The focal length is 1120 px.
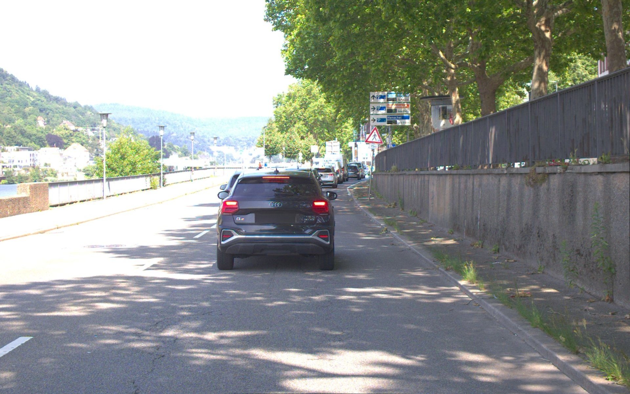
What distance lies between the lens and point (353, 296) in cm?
1368

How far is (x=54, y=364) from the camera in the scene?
8733 mm

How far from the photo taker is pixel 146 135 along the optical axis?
240ft

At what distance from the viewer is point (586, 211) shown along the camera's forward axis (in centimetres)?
1330

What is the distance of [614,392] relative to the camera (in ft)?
24.4

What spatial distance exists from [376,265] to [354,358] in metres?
8.84

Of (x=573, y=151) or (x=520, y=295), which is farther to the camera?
(x=573, y=151)

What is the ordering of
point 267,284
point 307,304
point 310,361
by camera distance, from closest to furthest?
point 310,361 < point 307,304 < point 267,284

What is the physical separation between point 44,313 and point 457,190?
1551cm

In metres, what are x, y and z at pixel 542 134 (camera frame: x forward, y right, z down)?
(16.85, 3.44, -0.88)

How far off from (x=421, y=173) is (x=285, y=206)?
63.0 feet

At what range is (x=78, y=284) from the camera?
49.3ft

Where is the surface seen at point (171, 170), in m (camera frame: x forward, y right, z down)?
(78.45, -9.86, -1.57)

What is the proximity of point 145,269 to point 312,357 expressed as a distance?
7.92 meters

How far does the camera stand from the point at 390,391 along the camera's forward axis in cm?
794

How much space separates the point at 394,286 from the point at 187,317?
3.87 meters

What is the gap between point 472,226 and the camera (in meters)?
23.2

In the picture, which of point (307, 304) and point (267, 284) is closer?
point (307, 304)

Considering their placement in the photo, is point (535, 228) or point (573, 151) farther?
point (535, 228)

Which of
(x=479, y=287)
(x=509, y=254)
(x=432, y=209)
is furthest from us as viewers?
(x=432, y=209)

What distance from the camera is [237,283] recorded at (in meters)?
15.0

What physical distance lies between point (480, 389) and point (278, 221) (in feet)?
27.5

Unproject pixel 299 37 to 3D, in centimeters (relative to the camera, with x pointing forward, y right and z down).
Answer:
(5369, -64, -737)
